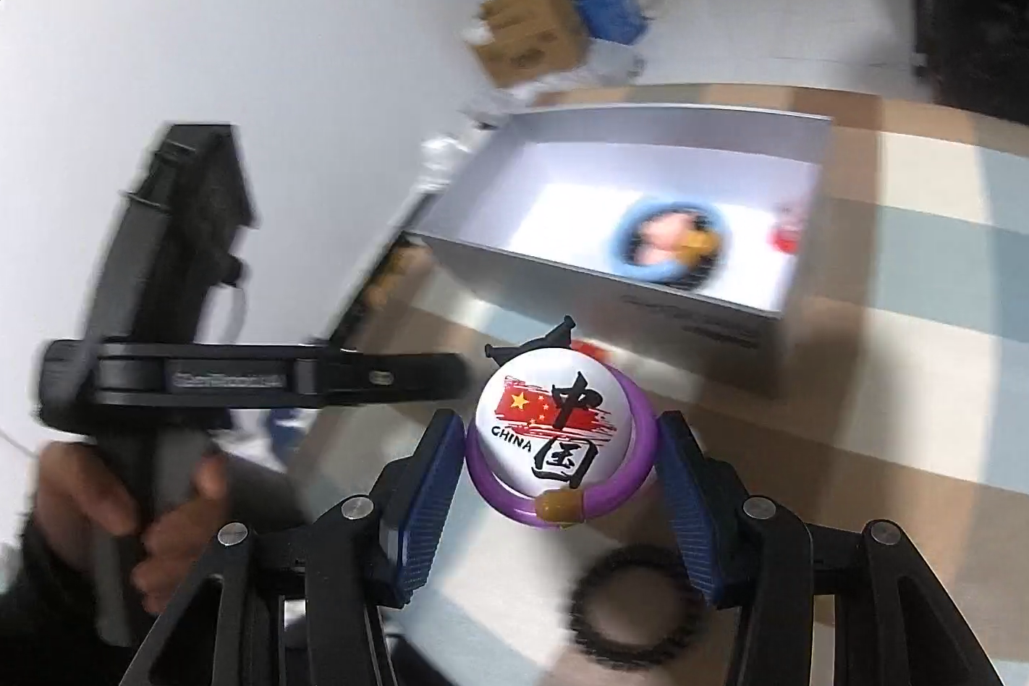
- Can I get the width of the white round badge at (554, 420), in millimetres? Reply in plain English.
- The white round badge at (554, 420) is roughly 40 millimetres across.
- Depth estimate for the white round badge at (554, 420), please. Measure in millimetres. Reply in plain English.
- The distance between the lens and the white round badge at (554, 420) is 112 millimetres.
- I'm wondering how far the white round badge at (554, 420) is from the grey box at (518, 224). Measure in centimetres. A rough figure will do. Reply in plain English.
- The segment joining the grey box at (518, 224) and the white round badge at (554, 420) has a length of 18 centimetres.
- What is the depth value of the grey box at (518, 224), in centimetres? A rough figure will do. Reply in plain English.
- The grey box at (518, 224) has a depth from the camera of 27 centimetres.
